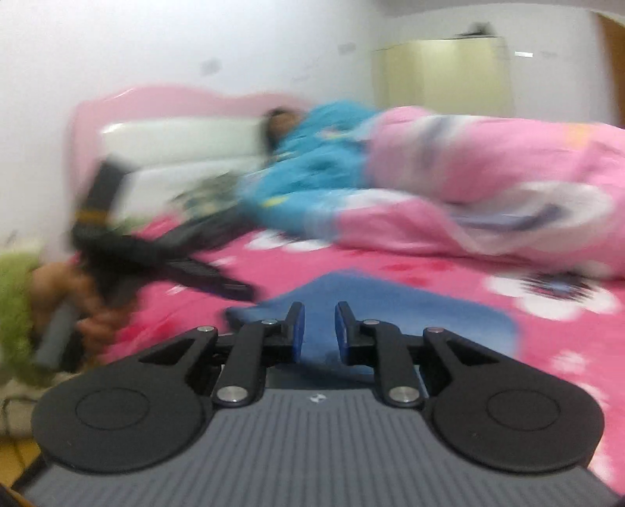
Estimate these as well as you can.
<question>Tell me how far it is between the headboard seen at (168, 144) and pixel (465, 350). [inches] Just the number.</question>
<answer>48.4</answer>
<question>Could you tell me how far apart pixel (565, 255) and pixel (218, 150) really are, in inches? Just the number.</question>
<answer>49.9</answer>
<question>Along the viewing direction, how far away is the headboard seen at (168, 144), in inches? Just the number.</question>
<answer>40.4</answer>
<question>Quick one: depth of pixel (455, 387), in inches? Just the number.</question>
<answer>2.2</answer>
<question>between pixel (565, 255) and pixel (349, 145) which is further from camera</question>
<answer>pixel (349, 145)</answer>
